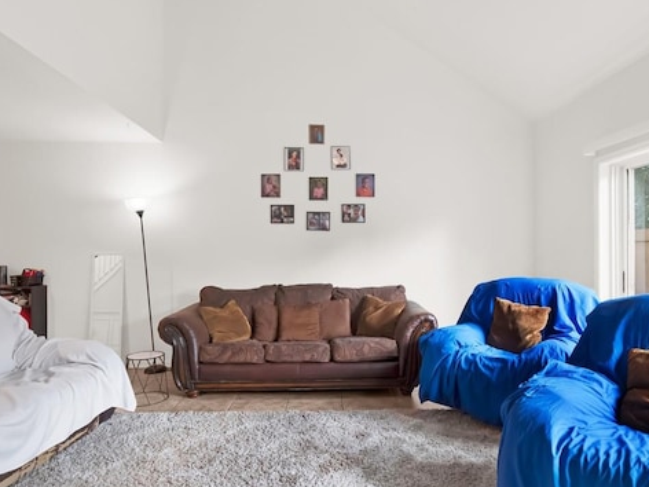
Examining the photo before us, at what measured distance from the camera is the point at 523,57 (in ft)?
13.9

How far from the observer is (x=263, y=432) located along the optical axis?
118 inches

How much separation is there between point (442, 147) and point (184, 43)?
288 cm

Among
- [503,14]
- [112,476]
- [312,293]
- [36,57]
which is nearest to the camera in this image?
[112,476]

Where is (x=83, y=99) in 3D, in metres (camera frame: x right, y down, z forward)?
(-1.79, -1.06, 3.75)

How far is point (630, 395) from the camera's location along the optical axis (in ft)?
6.82

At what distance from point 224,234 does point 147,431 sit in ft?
7.97

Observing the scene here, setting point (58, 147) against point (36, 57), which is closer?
point (36, 57)

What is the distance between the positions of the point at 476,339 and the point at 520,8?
2.46 meters

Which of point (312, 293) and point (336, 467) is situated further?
point (312, 293)

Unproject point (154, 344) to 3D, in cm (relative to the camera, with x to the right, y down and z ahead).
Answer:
(-173, 103, 512)

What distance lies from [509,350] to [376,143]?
2679 mm

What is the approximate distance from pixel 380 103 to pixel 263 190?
1521mm

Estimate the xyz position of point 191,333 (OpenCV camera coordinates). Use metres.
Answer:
(-1.03, 0.71, 3.91)

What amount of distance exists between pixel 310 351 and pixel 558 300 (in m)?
1.89

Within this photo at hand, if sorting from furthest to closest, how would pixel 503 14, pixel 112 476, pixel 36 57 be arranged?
pixel 503 14
pixel 36 57
pixel 112 476

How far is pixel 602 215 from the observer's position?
161 inches

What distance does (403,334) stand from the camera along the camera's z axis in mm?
3910

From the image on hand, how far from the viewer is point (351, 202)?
16.9 feet

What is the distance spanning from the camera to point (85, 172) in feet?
17.0

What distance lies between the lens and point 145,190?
17.0ft

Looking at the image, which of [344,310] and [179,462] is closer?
[179,462]

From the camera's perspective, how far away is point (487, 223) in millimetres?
5217
